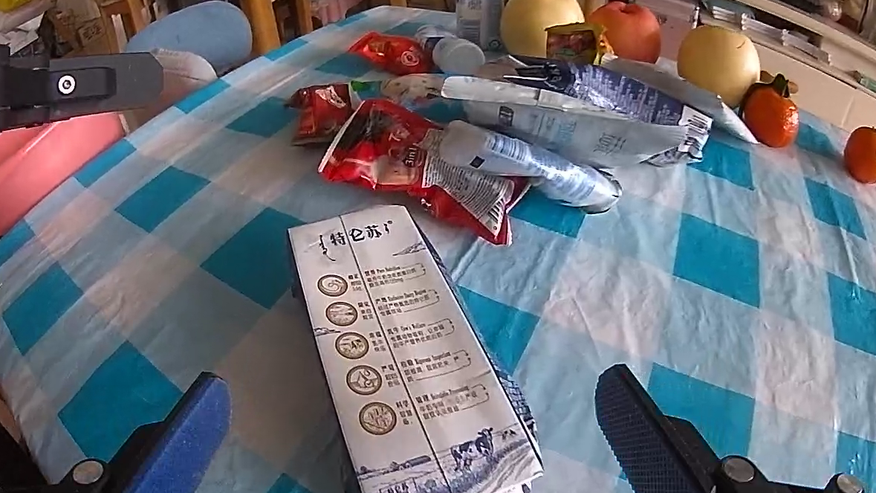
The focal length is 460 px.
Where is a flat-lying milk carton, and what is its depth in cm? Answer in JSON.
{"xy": [410, 385], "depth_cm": 14.2}
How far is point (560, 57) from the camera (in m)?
0.298
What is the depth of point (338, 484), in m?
0.148
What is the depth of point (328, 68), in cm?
41.2
